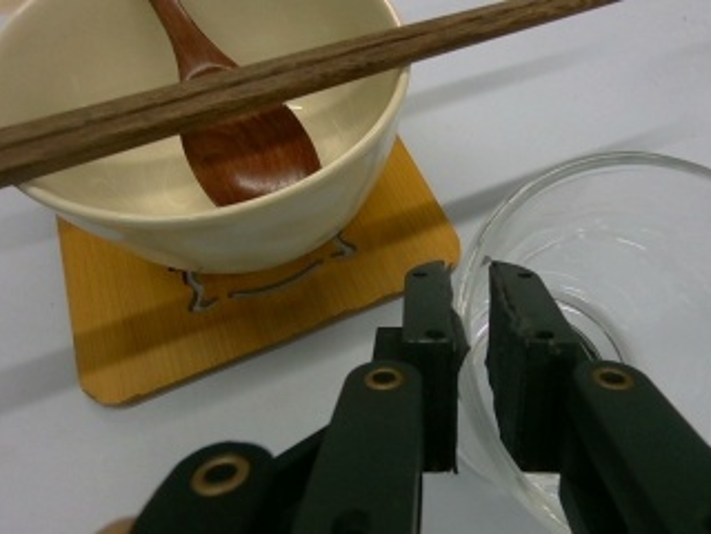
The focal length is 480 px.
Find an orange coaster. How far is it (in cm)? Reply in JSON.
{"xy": [147, 323], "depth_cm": 16.9}
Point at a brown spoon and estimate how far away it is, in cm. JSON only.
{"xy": [247, 150], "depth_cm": 16.7}
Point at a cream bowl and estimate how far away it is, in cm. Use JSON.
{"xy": [234, 230], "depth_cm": 12.0}
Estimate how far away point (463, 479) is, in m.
0.151
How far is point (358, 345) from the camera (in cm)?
17.2
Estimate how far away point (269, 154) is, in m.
0.168
